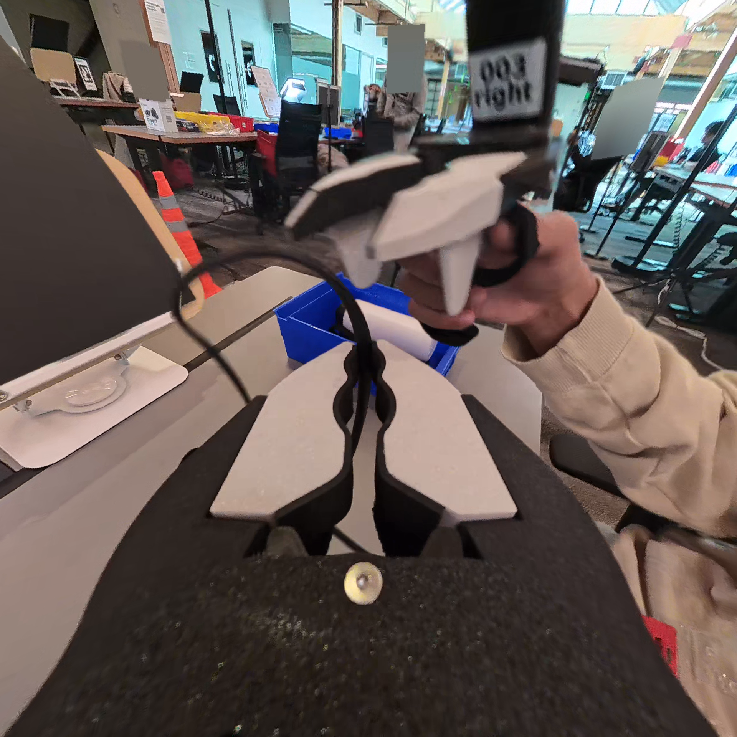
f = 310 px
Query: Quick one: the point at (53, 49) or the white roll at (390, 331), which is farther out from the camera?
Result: point at (53, 49)
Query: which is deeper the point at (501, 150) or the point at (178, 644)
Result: point at (501, 150)
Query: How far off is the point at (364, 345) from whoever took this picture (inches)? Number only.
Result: 5.0
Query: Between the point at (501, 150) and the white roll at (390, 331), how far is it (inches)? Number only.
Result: 17.6
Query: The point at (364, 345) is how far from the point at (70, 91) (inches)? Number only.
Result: 195.7
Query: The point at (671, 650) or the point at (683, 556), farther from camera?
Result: point at (683, 556)
